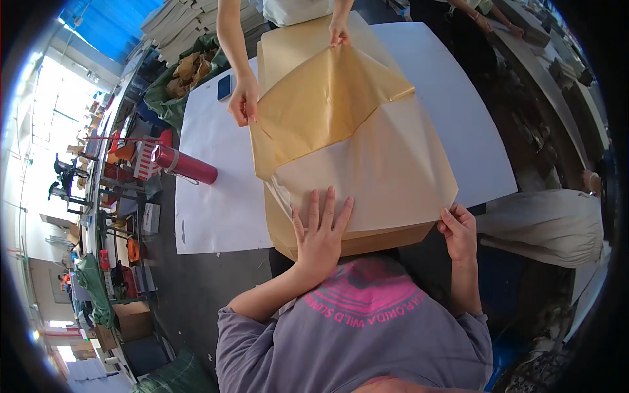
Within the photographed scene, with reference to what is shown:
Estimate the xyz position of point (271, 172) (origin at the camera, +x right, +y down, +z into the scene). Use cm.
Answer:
(-6.7, -4.0, 34.6)

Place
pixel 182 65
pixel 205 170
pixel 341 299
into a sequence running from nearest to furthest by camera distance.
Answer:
pixel 341 299 → pixel 205 170 → pixel 182 65

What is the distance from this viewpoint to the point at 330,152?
40.1 cm

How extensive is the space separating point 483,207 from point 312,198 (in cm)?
113.3

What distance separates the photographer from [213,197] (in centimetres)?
63.7

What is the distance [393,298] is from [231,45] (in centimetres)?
59.9

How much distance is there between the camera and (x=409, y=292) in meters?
0.273

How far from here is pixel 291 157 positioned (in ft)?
1.219

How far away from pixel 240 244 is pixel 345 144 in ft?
1.373

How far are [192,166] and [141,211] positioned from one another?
6.527 ft

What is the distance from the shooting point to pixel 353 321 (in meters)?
0.238

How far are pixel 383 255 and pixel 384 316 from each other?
0.995 ft

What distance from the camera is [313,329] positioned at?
228 millimetres

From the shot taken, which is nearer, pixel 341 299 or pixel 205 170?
pixel 341 299

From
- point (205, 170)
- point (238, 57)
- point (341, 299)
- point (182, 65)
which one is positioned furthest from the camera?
point (182, 65)

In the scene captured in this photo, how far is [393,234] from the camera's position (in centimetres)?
40.7

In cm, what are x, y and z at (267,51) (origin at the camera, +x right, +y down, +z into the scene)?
(-16.3, -54.5, 60.7)

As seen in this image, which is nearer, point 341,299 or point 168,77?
point 341,299

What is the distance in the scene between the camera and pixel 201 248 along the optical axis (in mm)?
613

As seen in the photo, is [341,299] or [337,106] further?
[337,106]

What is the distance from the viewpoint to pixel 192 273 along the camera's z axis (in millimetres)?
1465

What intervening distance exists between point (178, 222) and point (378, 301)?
0.755 metres

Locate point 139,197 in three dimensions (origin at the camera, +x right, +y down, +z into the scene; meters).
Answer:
(-2.042, 0.032, 1.753)
